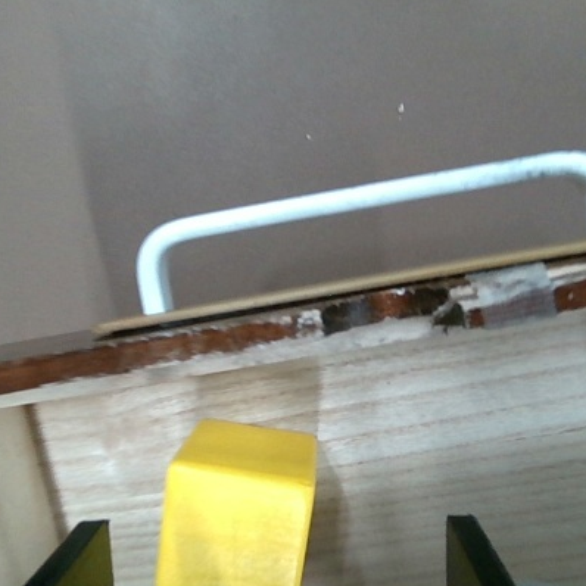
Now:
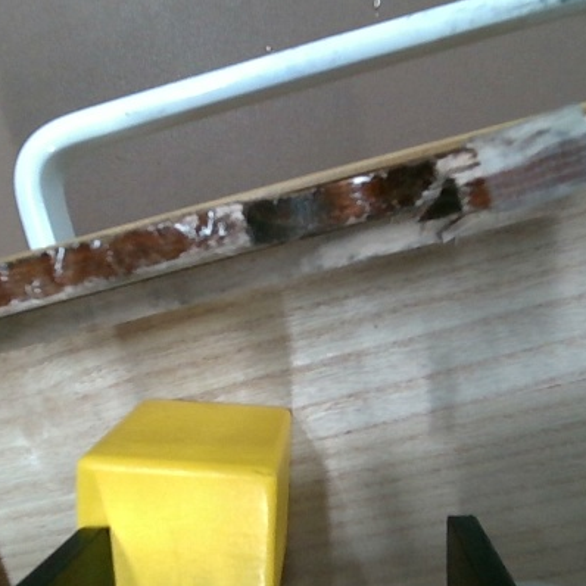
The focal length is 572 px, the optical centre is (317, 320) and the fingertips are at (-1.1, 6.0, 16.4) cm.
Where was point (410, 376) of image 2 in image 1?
[411, 423]
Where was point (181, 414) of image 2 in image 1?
[238, 436]
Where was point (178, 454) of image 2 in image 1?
[241, 465]
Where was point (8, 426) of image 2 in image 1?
[91, 438]
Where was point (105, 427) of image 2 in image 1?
[170, 445]
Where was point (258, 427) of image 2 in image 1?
[297, 450]
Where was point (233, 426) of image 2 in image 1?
[278, 447]
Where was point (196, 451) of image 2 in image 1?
[254, 463]
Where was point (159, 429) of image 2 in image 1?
[223, 445]
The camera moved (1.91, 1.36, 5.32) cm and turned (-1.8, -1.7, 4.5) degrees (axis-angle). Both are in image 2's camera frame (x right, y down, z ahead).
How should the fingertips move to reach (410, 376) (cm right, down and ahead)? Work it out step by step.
Match in image 1: (411, 423)
Lens distortion: small
Corrected for the turn = (411, 423) rotated by (1.8, 1.7, -4.5) degrees = (435, 397)
Shift in x = 435 - 410 = 25 px
Pixels from centre = 435 - 317 = 118 px
Depth = (focal length * move right - pixels from centre * move ahead) / shift = (572 * 1.91 - 118 * 5.32) / 25 = (1092.52 - 627.76) / 25 = 464.76 / 25 = 18.6 cm
Right of the camera = (x - centre x) * depth / focal length = (410 - 317) * 18.6 / 572 = 3.0 cm
Down from the camera = (y - centre y) * depth / focal length = (376 - 320) * 18.6 / 572 = 1.8 cm
From the fingertips = (right, down, depth) - fingertips = (3.0, 1.8, 18.6) - (-1.1, 6.0, 16.4) = (4.1, -4.2, 2.2) cm
Between the fingers? no
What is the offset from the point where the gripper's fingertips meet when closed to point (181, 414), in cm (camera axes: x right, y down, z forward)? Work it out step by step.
Match in image 1: (238, 436)
Lens distortion: small
Corrected for the turn = (238, 436) rotated by (1.8, 1.7, -4.5) degrees = (264, 422)
Shift in x = 264 - 181 = 83 px
Pixels from centre = 264 - 317 = -53 px
Depth = (focal length * move right - pixels from centre * move ahead) / shift = (572 * 1.91 - (-53) * 5.32) / 83 = (1092.52 - (-281.96)) / 83 = 1374.48 / 83 = 16.6 cm
Right of the camera = (x - centre x) * depth / focal length = (181 - 317) * 16.6 / 572 = -3.9 cm
Down from the camera = (y - centre y) * depth / focal length = (414 - 320) * 16.6 / 572 = 2.7 cm
From the fingertips = (right, down, depth) - fingertips = (-3.9, 2.7, 16.6) - (-1.1, 6.0, 16.4) = (-2.8, -3.3, 0.2) cm
Between the fingers? no
